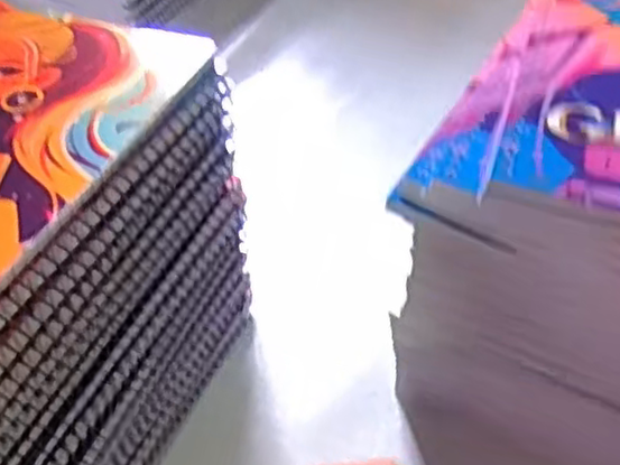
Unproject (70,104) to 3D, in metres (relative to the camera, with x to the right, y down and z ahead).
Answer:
(-0.095, -0.050, 0.299)

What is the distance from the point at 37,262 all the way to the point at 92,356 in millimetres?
65

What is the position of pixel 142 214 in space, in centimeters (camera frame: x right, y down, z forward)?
(-6.6, -0.7, 30.3)

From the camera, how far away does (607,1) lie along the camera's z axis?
38.3 cm

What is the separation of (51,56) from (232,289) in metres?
0.16

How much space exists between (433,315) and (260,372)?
0.353 feet

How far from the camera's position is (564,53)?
1.155 ft

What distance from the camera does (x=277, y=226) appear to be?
512 millimetres

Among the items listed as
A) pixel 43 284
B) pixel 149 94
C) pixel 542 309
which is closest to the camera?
pixel 43 284

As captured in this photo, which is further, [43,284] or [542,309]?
[542,309]

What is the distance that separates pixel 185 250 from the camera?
35.2cm

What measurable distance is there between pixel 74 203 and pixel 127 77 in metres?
0.08

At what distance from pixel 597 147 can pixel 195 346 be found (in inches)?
8.31

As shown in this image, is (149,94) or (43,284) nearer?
(43,284)

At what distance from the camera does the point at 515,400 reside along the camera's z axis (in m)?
0.42

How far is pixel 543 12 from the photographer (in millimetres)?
375

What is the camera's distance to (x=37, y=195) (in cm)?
26.2

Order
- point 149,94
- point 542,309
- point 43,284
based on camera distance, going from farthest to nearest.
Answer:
point 542,309 > point 149,94 > point 43,284

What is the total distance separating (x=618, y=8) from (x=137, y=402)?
28.9 centimetres

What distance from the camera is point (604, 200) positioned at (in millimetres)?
293

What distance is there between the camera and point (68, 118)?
294mm

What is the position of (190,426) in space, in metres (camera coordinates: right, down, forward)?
(-0.064, 0.101, 0.408)
